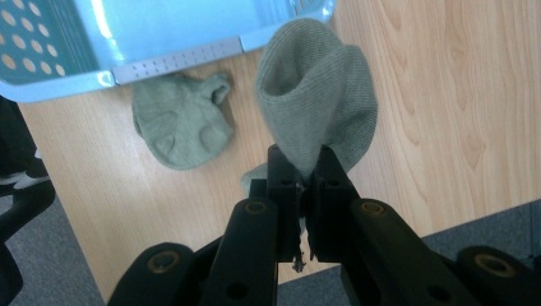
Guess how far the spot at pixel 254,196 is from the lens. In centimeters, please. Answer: ~8.7 centimeters
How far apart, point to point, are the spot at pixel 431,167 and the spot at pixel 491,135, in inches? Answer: ~3.1 inches
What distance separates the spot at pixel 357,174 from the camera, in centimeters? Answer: ~29.0 centimeters
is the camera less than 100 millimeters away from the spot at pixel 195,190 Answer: no
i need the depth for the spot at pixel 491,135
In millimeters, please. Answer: ~307 millimeters
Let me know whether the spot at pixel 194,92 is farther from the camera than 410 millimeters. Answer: no
